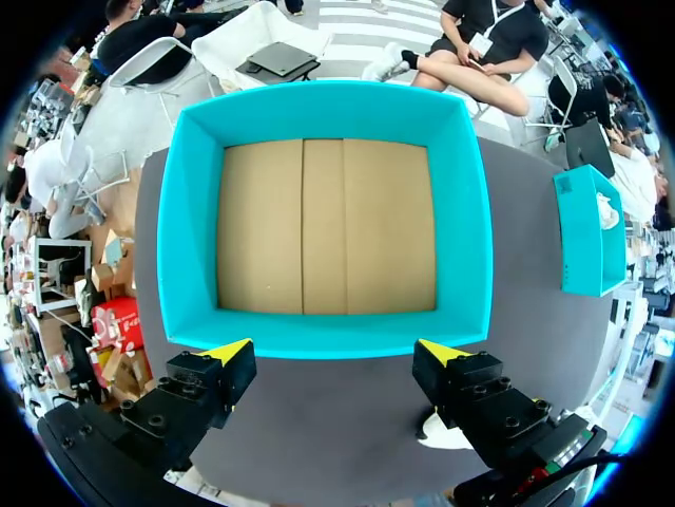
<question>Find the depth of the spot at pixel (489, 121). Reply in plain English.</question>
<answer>Around 45.3 inches.</answer>
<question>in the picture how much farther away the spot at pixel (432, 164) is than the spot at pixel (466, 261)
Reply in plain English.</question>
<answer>by 2.9 inches</answer>
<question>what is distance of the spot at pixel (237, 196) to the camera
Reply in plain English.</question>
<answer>Approximately 13.0 inches.</answer>
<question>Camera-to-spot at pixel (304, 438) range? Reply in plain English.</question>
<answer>13.3 inches, roughly.</answer>
